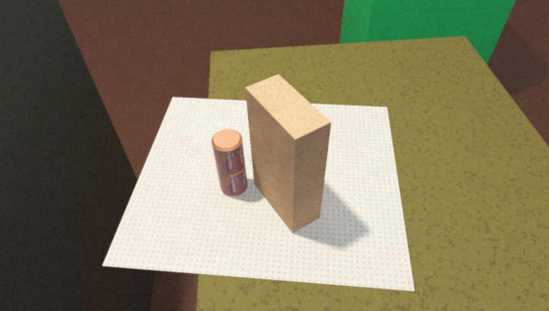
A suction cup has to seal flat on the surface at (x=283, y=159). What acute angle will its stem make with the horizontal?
0 deg.
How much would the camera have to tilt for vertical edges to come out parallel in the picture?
48 deg.
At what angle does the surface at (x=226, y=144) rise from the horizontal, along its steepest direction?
1 deg.
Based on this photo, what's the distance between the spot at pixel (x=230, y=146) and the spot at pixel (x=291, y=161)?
138 millimetres.
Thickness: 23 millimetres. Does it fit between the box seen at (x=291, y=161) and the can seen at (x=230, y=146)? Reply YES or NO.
NO.
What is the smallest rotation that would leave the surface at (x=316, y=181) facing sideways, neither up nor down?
0 deg.
